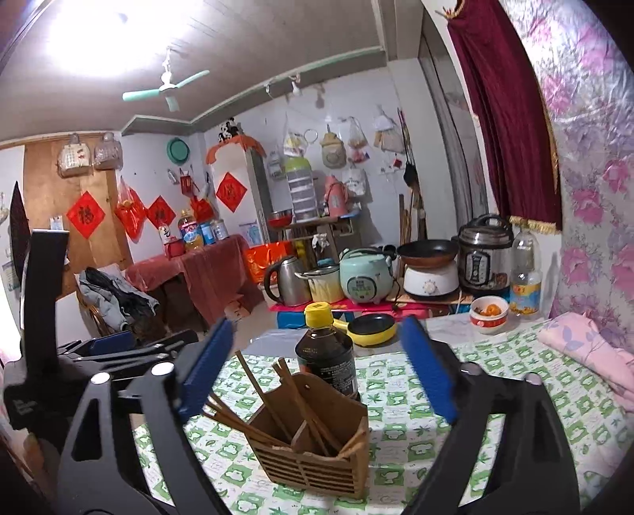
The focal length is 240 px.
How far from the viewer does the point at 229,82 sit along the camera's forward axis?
1815 millimetres

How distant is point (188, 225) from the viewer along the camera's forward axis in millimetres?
1713

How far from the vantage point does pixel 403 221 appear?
2299 mm

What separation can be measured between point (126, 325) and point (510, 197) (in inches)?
90.02

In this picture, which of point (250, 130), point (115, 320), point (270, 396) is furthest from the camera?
point (250, 130)

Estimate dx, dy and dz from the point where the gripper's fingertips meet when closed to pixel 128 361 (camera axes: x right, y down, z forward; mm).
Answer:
(-110, 26, -30)

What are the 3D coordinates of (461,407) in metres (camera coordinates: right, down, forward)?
(0.054, 0.058, 0.066)

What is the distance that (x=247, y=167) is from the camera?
2.337m

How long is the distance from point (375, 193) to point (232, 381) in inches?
85.89

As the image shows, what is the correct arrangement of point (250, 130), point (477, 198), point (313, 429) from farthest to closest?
point (250, 130) > point (477, 198) > point (313, 429)

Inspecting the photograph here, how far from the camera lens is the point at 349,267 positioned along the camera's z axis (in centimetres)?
96.5

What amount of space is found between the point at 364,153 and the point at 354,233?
81.9cm

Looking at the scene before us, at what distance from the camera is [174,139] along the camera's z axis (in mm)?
2478

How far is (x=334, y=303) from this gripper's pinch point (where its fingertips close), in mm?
934

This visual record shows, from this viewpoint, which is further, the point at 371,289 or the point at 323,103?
the point at 323,103

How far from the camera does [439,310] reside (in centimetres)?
80.7

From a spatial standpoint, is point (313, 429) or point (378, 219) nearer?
point (313, 429)

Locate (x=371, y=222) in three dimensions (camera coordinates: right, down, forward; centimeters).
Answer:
(56.0, -32.5, 244.5)

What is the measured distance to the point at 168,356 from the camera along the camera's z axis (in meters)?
0.112

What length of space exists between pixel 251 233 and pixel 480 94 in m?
2.340

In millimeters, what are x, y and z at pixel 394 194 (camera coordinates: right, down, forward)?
(771, -590, 2291)

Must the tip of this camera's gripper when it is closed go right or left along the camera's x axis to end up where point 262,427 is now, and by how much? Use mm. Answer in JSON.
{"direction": "left", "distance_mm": 74}

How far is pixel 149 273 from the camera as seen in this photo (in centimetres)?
162.1

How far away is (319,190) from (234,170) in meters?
0.927

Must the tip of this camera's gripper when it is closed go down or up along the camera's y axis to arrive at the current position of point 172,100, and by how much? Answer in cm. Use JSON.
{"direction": "up", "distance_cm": 104.0}

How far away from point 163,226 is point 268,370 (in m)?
1.699
